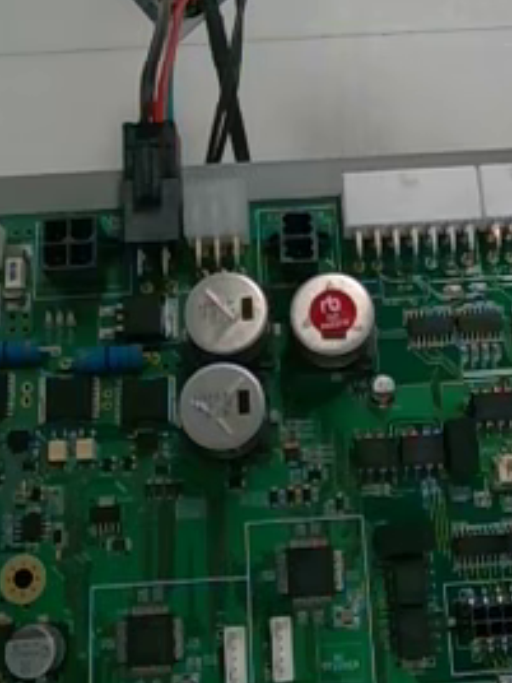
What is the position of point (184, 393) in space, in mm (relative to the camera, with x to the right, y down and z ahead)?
(-15, 10, 214)

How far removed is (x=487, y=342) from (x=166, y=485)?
0.257ft

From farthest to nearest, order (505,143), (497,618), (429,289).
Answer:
(505,143), (429,289), (497,618)

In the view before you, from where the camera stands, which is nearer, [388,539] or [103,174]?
[388,539]

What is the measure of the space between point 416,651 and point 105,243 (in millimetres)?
113

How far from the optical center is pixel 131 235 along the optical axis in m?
0.226

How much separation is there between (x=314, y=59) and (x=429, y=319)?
21.0 cm

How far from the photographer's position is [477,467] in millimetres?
217

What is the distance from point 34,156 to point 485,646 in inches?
10.59

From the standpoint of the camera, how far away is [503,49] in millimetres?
402

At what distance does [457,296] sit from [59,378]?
92 millimetres

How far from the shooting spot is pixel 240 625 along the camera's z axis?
0.217 metres

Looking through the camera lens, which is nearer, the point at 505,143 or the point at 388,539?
the point at 388,539

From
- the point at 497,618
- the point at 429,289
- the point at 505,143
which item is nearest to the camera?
the point at 497,618

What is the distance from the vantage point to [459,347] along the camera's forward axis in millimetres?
228

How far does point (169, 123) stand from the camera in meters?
0.231

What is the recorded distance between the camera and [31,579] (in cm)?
22.3

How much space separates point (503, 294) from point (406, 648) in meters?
0.080

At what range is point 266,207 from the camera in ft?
0.778

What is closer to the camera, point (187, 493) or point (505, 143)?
point (187, 493)

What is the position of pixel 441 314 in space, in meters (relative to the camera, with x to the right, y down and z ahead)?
(0.043, -0.006, 0.229)

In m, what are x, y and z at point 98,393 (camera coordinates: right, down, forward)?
(-0.035, 0.011, 0.231)

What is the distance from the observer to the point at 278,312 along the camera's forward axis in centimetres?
23.1
